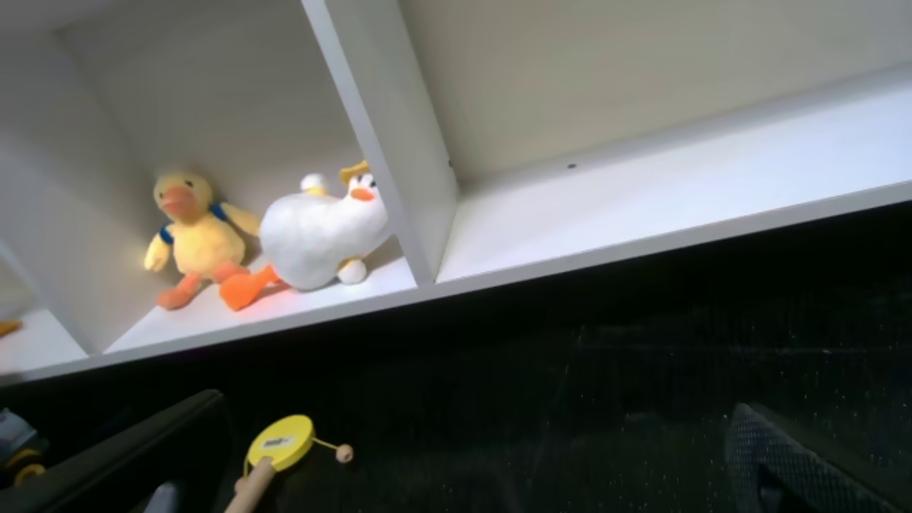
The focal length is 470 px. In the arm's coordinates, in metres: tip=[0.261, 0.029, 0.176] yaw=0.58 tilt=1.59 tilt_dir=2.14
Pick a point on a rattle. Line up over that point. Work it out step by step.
Rattle: pixel (285, 449)
Going straight down, the gripper lands: below the image
Gap right in the image: about -0.187 m
Gap up in the image: about 0.163 m
Image right, in the arm's axes = (cos(yaw), sin(yaw)) = (cos(0.58), sin(0.58)) = (0.836, 0.548)
Image up, in the arm's axes = (-sin(yaw), cos(yaw)) = (-0.548, 0.836)
Move = gap right * image right + gap up * image up = -0.187 * (0.836, 0.548) + 0.163 * (-0.548, 0.836) = (-0.246, 0.034) m
New position = tip + move = (0.261, 0.029) + (-0.246, 0.034) = (0.015, 0.063) m
Distance to move = sqrt((-0.246)^2 + 0.034^2) = 0.248 m
Lined up before moving (within 0.02 m)? 0.248 >= 0.02, so no
